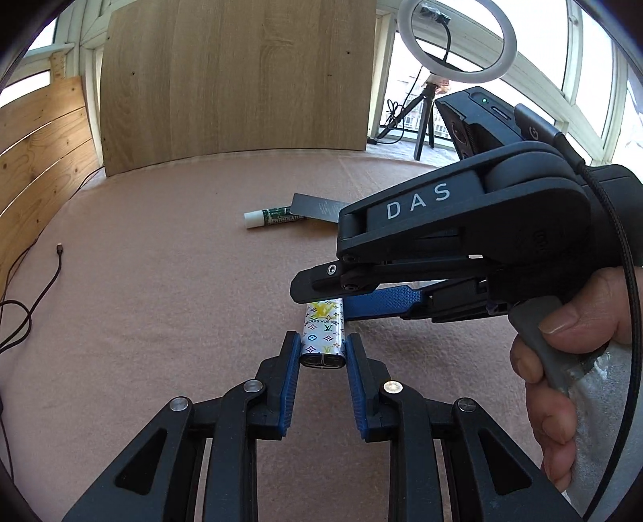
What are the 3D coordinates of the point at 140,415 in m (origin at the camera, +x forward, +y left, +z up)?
(0.103, 0.114, -0.089)

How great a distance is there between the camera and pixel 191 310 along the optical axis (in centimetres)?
16.4

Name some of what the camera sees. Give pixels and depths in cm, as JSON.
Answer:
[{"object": "pink bench", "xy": [161, 280], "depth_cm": 17.9}, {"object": "patterned lighter", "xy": [324, 335], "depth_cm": 11.9}]

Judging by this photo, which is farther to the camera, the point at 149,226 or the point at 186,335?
the point at 149,226

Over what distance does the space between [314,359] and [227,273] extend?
0.117 meters

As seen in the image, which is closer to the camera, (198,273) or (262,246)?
(198,273)

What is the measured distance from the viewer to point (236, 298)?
17.6 cm

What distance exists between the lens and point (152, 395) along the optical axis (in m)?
0.115

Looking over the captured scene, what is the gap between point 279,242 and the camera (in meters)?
0.225

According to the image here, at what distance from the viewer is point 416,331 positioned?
0.171 metres

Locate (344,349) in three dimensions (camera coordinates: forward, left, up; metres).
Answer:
(0.114, -0.010, -0.036)

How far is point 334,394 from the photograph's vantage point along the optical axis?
0.135m

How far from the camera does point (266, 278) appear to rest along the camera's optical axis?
0.635ft

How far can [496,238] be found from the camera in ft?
0.202

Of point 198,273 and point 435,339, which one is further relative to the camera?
point 198,273

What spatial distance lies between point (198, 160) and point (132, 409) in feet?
1.345

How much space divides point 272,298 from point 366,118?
418 millimetres

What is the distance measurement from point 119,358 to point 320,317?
150 mm
